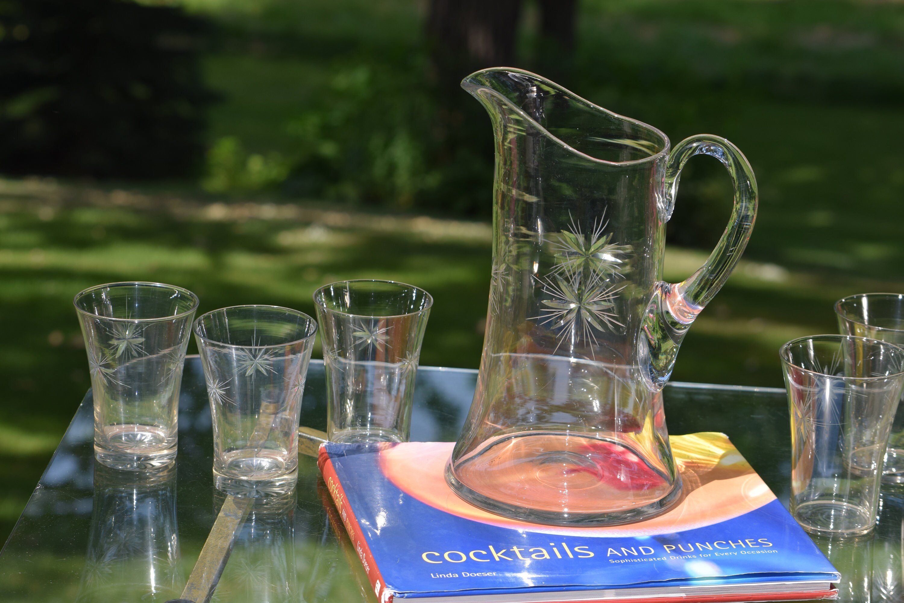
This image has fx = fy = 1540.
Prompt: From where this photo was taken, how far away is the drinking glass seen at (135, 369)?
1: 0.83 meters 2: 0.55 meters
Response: 1

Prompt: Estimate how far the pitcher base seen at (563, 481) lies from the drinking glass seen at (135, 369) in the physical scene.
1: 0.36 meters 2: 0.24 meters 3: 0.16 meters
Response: 2

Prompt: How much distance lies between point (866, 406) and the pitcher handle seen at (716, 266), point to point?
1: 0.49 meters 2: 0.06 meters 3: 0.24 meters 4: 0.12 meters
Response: 4

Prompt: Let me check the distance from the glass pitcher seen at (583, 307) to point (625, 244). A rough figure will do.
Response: 0.04 meters

